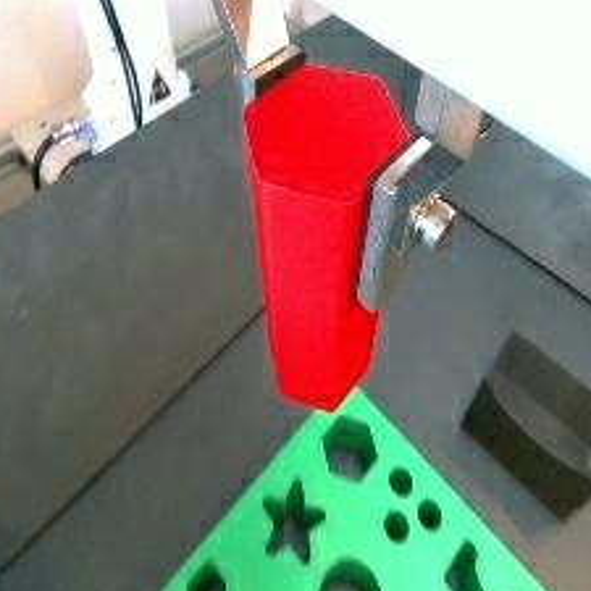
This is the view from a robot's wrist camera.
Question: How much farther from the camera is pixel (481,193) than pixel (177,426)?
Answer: about 20.7 cm

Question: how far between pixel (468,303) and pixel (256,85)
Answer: about 48.7 cm

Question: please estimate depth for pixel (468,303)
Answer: about 55.0 cm

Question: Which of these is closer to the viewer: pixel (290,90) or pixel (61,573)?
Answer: pixel (290,90)

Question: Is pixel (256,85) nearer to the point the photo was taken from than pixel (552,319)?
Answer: yes

